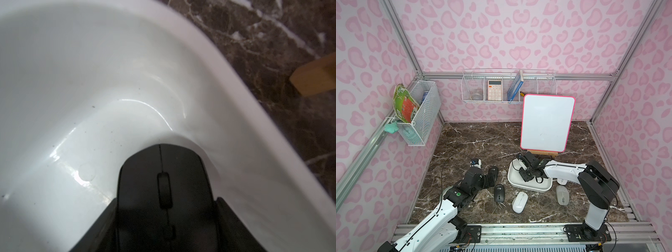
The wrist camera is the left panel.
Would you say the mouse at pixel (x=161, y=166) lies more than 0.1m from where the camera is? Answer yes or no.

no

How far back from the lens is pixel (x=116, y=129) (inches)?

About 3.9in.

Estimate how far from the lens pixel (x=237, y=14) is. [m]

The camera is 0.111m from pixel (x=237, y=14).

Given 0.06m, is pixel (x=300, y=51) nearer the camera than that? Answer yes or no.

no

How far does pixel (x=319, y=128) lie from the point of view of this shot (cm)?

11.7cm from the camera.

